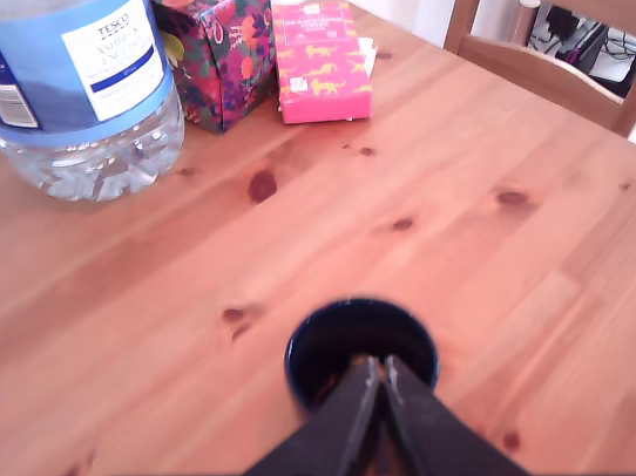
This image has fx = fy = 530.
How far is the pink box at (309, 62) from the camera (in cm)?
56.1
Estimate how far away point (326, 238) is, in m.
0.456
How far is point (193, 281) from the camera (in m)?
0.425
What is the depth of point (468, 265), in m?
0.443
